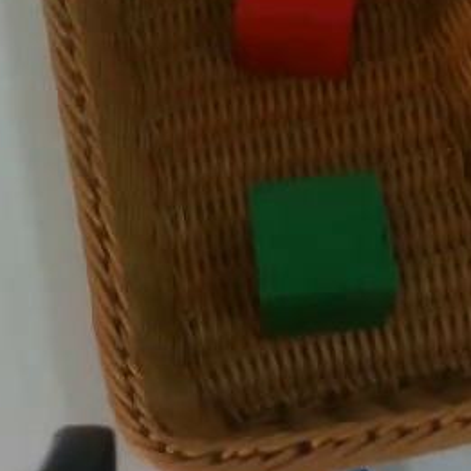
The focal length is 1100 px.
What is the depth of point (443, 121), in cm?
48.2
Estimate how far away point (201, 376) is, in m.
0.450
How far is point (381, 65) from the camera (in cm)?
49.7
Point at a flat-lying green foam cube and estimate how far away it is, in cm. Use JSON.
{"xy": [325, 266], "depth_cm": 40.9}
